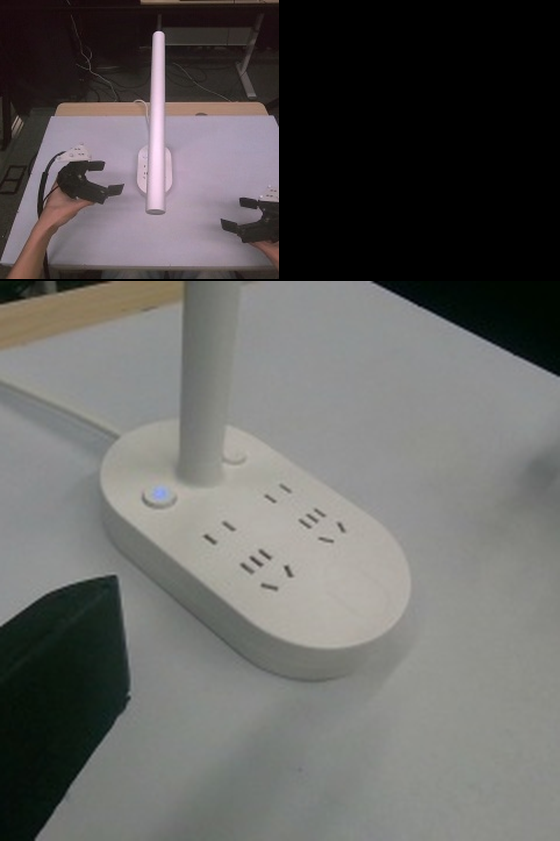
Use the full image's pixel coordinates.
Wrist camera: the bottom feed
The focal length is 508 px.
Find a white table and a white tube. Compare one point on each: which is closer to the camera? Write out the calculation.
White table: pixel (526, 422), depth ≈ 45.3 cm
White tube: pixel (209, 377), depth ≈ 21.9 cm
Depths: 21.9 < 45.3
Answer: white tube
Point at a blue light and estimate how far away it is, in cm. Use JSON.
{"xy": [162, 496], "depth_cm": 24.9}
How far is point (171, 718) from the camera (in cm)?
21.3
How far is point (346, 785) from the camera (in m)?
0.21
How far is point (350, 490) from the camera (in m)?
0.34
